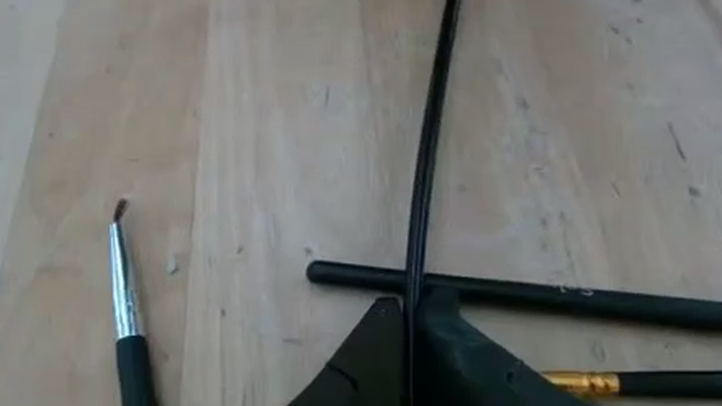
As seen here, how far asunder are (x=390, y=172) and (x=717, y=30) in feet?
0.31

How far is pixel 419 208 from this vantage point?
0.395ft

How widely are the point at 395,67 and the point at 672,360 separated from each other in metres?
0.09

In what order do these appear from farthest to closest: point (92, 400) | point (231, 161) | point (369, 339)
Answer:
point (231, 161) → point (92, 400) → point (369, 339)

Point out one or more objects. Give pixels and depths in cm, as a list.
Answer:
- silver ferrule (126, 316): 11.1 cm
- gold ferrule (588, 385): 10.1 cm

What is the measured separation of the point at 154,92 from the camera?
0.14 meters

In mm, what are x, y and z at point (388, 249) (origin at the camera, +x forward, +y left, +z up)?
(118, -6, -10)

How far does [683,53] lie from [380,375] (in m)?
0.12

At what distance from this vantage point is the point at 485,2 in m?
0.15

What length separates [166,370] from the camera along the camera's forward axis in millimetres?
108

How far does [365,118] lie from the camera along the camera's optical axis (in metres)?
0.13

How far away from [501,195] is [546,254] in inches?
0.66

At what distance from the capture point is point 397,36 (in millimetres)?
146

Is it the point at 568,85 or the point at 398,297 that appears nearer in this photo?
the point at 398,297

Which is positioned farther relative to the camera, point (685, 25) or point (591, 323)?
point (685, 25)

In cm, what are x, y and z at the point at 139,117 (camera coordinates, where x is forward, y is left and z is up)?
(13.8, 5.8, 2.2)

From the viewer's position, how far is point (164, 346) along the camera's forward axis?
0.11 meters

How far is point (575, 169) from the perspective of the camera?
0.408 feet
